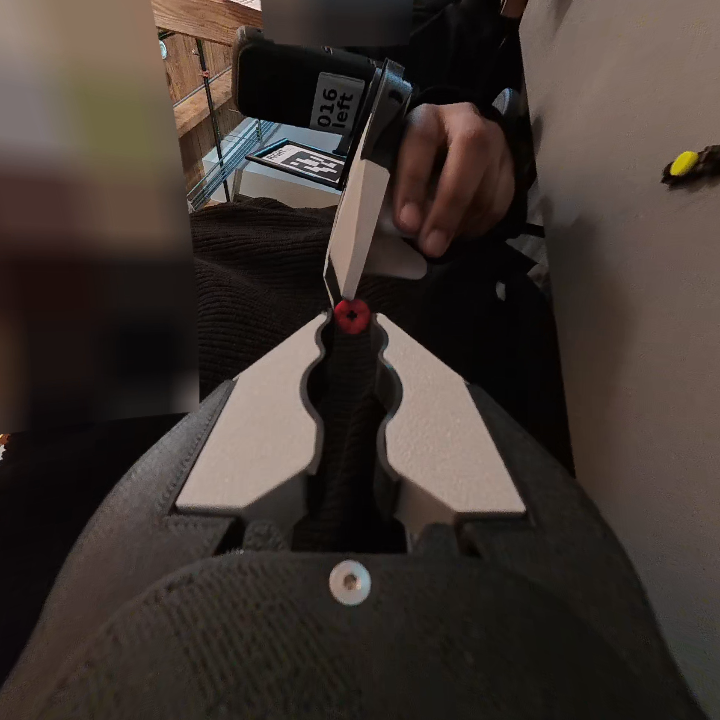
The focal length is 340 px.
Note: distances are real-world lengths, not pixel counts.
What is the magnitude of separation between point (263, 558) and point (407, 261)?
0.175 meters

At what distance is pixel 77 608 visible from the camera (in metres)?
0.051

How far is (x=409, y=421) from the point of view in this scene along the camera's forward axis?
0.273 feet

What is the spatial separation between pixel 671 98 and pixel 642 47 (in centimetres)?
6.6

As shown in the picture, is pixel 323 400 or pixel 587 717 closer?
pixel 587 717

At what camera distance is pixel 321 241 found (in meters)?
0.308

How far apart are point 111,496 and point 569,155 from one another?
1.020 ft

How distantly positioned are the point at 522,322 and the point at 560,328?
31 millimetres

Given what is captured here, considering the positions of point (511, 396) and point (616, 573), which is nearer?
point (616, 573)

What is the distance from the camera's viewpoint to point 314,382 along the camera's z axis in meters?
0.101

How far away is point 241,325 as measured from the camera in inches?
10.30

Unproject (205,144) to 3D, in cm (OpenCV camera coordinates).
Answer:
(-183.5, -257.4, 391.7)

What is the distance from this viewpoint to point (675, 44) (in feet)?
0.513

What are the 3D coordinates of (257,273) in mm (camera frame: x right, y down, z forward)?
(-91, -78, 299)

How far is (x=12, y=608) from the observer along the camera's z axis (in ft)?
0.628

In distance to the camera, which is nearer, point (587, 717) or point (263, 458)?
point (587, 717)

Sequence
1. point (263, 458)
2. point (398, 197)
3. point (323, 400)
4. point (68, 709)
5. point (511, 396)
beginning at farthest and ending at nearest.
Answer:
point (323, 400), point (511, 396), point (398, 197), point (263, 458), point (68, 709)

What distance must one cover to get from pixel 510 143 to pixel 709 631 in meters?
0.241

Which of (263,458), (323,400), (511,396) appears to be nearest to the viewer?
(263,458)

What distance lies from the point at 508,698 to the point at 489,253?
10.81 inches

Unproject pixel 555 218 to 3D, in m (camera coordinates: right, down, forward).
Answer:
(0.133, -0.098, 0.234)

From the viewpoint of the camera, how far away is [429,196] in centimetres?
18.4

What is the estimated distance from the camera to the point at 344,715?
41mm
